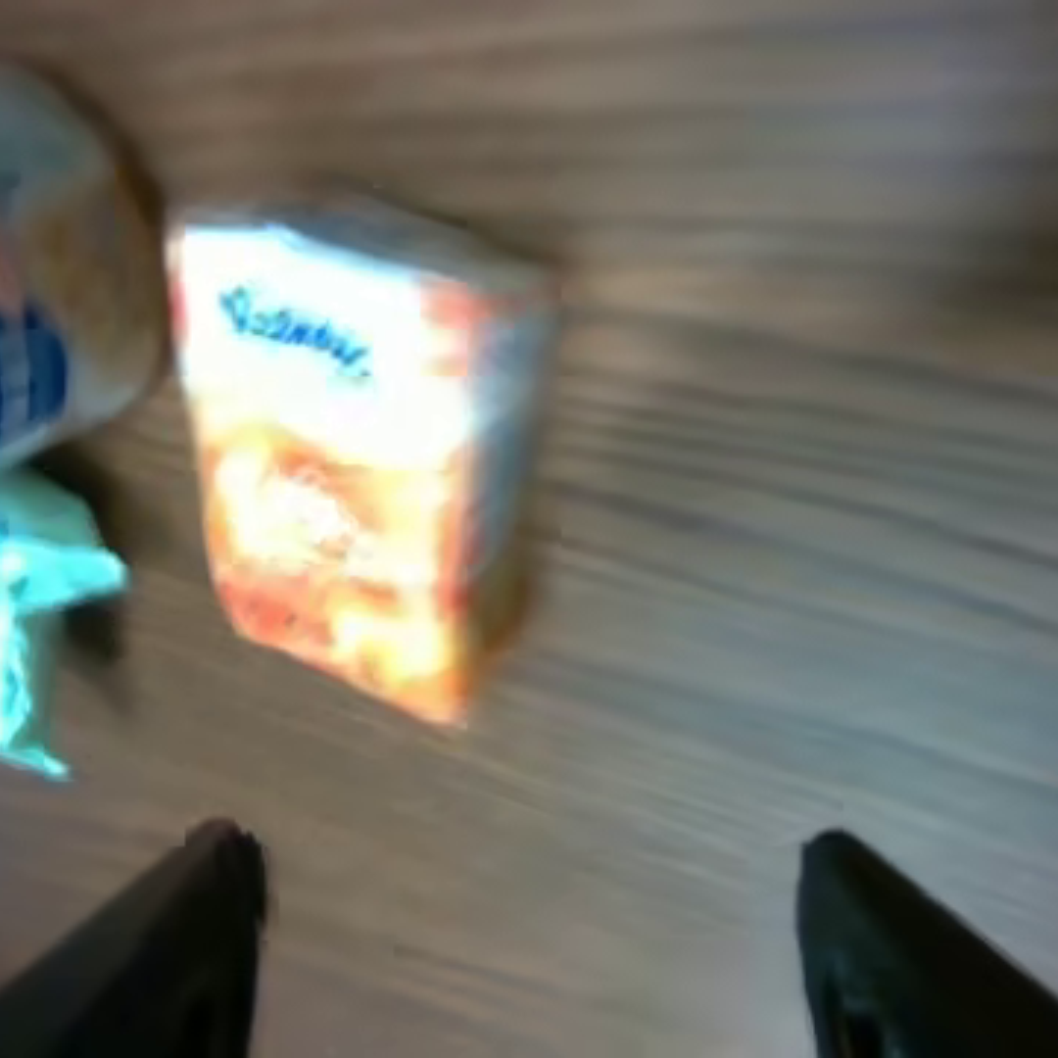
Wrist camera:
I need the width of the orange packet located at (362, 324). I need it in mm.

Approximately 52 mm.

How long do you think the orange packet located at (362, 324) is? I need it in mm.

Approximately 76 mm.

